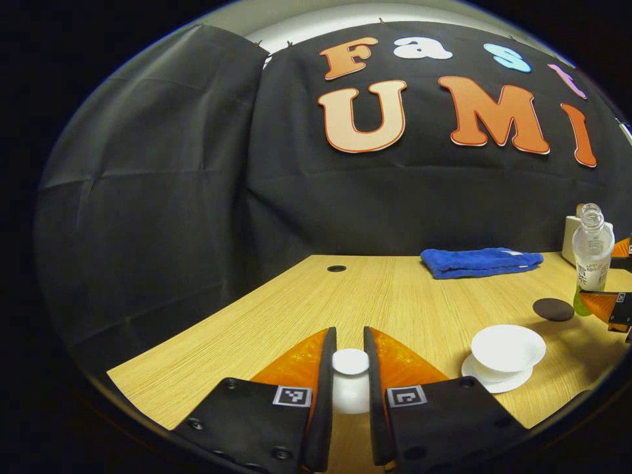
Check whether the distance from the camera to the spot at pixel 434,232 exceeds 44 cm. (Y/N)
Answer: Y
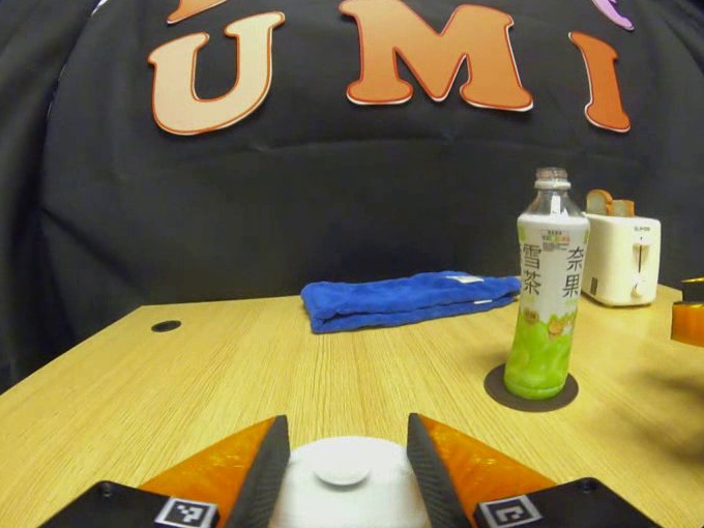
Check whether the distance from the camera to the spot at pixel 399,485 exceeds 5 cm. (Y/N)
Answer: Y
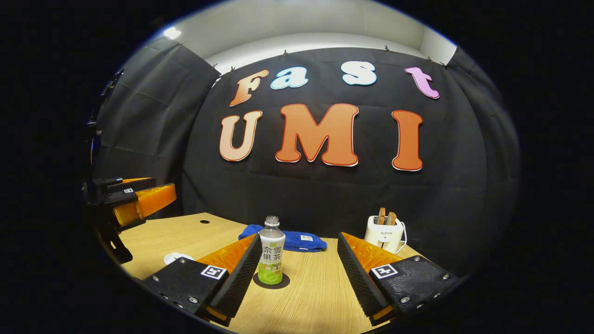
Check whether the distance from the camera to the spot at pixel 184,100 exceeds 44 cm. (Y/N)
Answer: Y
